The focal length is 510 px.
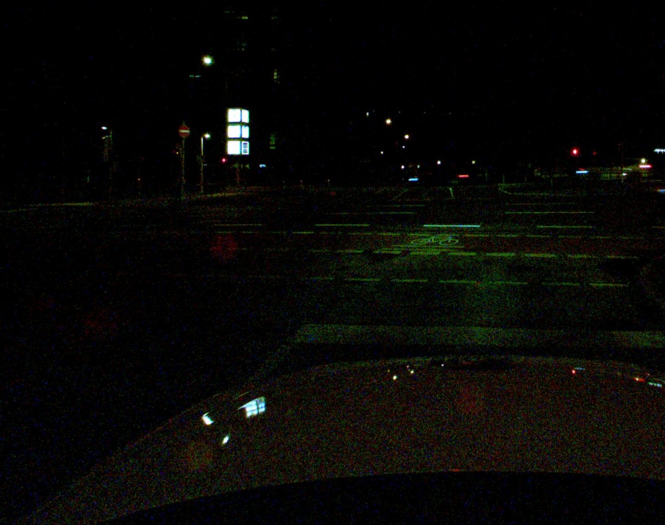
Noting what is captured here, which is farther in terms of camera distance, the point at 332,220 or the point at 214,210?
the point at 214,210

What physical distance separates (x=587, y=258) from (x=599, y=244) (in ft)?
4.93

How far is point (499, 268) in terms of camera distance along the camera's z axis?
762cm

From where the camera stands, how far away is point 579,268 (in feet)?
23.8

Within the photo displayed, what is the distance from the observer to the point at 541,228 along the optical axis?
12005mm

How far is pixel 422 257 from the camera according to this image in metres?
8.77

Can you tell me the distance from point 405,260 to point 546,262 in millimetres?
2329

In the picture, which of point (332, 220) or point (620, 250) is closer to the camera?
point (620, 250)

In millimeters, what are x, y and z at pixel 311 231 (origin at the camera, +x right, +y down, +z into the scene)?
(-488, -740, 12933)

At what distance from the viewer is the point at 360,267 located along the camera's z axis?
319 inches

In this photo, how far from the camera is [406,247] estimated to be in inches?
385

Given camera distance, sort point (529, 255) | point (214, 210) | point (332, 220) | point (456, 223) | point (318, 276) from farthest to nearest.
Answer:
point (214, 210) > point (332, 220) > point (456, 223) > point (529, 255) > point (318, 276)

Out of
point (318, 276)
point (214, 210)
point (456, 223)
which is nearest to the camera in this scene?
point (318, 276)

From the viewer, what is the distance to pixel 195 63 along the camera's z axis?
63.1 meters

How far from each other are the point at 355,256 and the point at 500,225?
535cm

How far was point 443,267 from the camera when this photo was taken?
307 inches

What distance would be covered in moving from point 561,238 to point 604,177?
2260cm

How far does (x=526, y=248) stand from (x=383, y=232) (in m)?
3.89

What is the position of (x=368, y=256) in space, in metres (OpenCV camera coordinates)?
(0.62, -0.08, 9.07)

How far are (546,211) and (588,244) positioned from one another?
6951 mm

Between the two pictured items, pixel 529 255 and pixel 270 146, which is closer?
pixel 529 255

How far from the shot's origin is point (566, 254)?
8.48 metres

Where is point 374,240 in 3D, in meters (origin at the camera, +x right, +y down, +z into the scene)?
(0.87, -0.43, 11.05)
